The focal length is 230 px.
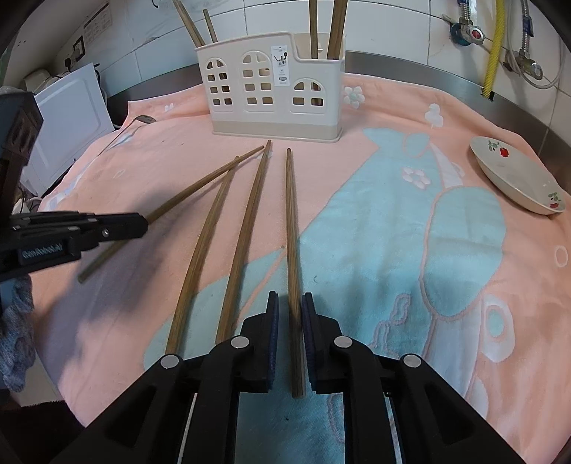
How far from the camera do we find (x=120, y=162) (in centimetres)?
30.2

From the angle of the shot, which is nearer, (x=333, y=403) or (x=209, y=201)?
(x=333, y=403)

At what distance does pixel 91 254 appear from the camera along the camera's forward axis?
16.9cm

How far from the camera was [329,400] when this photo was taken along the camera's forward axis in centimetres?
9.0

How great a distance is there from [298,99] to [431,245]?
0.692ft

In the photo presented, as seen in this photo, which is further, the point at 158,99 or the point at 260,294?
the point at 158,99

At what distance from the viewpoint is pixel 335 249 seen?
0.154 m

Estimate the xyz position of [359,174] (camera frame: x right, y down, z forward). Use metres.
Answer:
(0.074, -0.058, 0.215)

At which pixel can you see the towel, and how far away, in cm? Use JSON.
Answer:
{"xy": [361, 231], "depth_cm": 16.3}

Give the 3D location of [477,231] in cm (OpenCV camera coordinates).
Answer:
(17.5, -0.3, 15.3)

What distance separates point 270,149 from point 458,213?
8.54 inches

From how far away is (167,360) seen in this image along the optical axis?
2.44 inches

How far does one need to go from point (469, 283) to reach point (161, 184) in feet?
1.023

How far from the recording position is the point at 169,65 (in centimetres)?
38.1

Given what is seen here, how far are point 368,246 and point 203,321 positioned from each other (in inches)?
4.72

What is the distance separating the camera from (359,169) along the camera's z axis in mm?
223

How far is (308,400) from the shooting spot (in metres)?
0.091

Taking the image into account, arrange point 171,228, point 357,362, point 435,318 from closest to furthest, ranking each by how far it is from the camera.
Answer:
point 357,362, point 435,318, point 171,228

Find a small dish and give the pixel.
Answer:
[516, 179]
